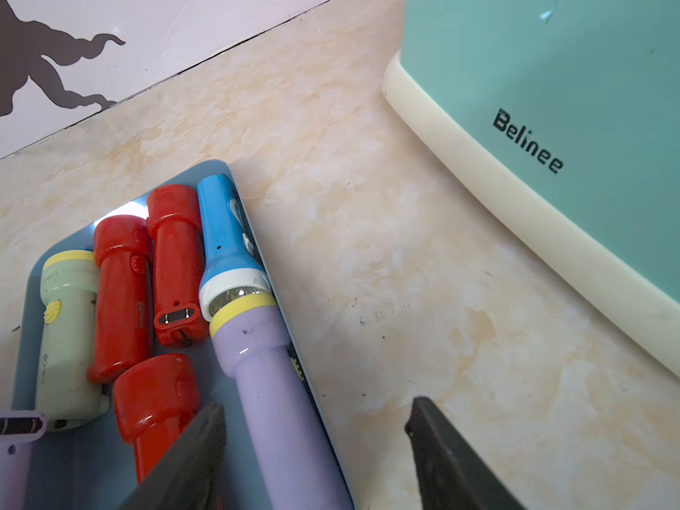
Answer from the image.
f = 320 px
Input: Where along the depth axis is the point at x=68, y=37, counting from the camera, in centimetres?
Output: Approximately 38.9 centimetres
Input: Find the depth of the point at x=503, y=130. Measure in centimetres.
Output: Approximately 18.4 centimetres
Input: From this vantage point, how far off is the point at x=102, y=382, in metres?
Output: Approximately 0.212 metres
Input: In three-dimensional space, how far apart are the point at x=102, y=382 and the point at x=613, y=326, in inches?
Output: Approximately 12.7 inches
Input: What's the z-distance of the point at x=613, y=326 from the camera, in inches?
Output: Approximately 7.6 inches
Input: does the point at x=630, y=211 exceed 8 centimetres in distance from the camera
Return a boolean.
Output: True
